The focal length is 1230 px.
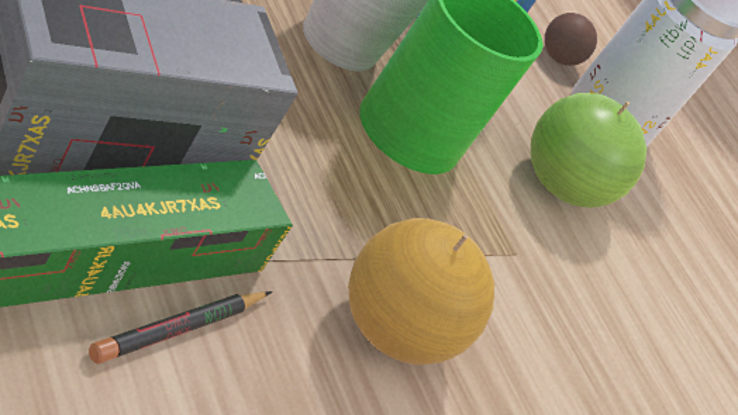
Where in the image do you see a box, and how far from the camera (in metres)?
(57,235), 0.536 metres

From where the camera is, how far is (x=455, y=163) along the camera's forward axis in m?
0.764

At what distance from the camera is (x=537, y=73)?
897 mm

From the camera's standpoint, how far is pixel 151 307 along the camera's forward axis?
1.923 ft

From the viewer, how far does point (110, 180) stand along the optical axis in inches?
22.50

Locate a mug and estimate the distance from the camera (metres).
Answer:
(449, 75), 0.700 metres

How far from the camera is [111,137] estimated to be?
587 mm

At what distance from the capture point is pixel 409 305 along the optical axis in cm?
59.2

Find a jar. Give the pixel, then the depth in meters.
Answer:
(668, 45), 0.816 meters

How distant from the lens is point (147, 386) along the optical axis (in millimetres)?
556

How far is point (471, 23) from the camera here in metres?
0.754
